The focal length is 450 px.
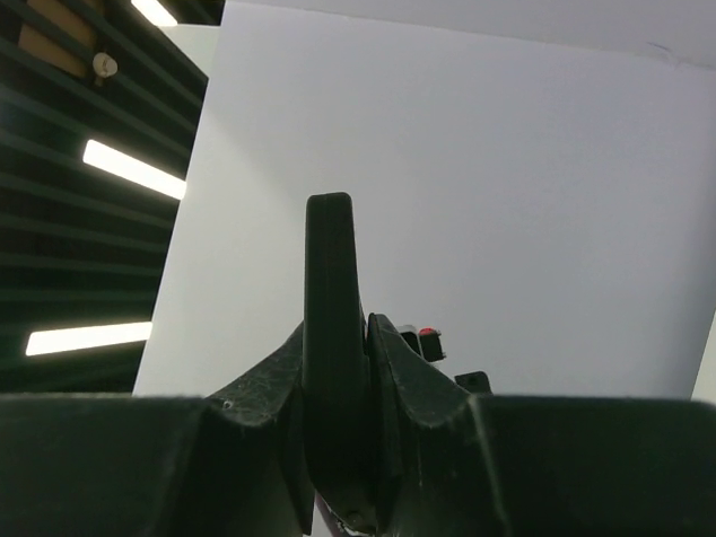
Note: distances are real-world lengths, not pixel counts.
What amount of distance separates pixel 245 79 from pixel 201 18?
1856mm

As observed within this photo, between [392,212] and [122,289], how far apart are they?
221.6 centimetres

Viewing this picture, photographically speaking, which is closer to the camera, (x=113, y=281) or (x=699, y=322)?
(x=699, y=322)

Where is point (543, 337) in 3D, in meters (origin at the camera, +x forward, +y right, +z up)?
(0.737, 0.308, -0.115)

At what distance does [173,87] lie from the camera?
7.447ft

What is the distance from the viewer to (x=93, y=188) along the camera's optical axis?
2.05 m

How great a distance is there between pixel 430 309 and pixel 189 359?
0.46 meters

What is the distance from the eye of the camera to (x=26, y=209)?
1.79 metres

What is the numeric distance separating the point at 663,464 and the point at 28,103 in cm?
215.4

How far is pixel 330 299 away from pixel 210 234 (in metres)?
0.79

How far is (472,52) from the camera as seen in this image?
2.579ft

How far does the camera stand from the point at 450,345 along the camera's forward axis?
759mm

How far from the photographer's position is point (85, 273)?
221.3cm

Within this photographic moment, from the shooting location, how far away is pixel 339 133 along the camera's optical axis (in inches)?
32.00

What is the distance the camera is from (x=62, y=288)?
2119mm

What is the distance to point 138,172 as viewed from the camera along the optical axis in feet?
7.32

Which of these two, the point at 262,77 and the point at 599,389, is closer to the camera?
the point at 599,389

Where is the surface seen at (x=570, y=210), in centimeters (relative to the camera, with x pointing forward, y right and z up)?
(74.3, 35.7, 9.8)

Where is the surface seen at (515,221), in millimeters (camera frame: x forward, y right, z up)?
(756, 268, 80)

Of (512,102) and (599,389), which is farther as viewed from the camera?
(512,102)

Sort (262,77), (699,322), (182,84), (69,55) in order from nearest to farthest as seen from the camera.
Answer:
(699,322)
(262,77)
(69,55)
(182,84)

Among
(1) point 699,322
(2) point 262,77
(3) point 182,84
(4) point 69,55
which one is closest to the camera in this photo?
(1) point 699,322

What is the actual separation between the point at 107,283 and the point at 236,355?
192.5 cm
